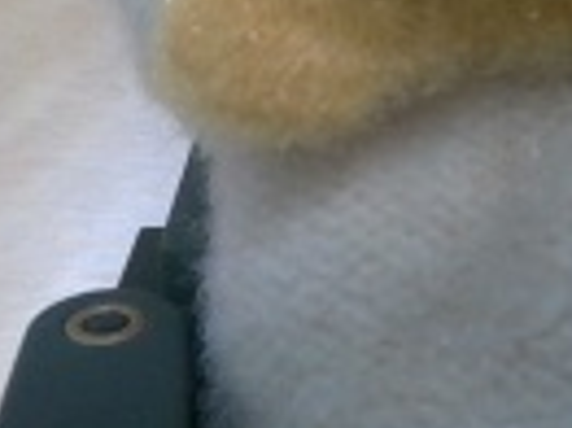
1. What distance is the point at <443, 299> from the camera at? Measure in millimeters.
I'd say 70 millimeters.
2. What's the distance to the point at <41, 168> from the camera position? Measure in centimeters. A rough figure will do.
17 centimeters, roughly.
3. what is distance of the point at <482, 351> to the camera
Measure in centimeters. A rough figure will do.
7 centimeters.
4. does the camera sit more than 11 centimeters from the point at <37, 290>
Yes.
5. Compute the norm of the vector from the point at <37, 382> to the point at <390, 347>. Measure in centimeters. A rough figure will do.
That's roughly 3 centimeters.
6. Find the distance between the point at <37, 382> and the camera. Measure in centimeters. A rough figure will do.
Estimated at 7 centimeters.
